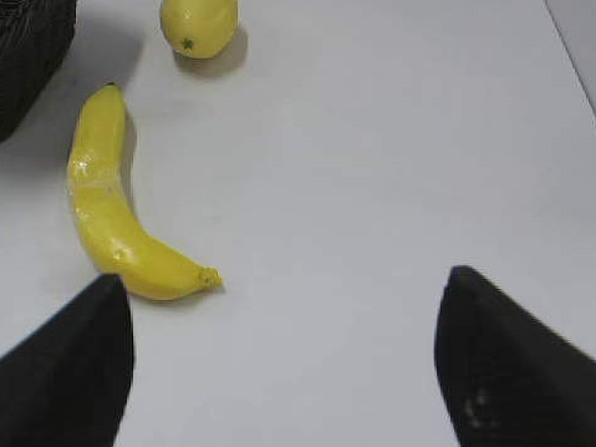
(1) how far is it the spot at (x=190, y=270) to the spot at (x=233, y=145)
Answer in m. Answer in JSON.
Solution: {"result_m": 0.124}
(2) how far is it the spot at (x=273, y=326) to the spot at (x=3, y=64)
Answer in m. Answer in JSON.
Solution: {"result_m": 0.225}
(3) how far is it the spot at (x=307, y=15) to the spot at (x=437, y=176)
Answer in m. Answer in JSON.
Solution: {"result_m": 0.206}
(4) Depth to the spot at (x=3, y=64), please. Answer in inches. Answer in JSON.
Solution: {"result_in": 14.4}
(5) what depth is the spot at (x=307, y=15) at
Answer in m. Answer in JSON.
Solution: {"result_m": 0.537}
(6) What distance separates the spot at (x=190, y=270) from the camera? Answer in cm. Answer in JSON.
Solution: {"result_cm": 35.0}
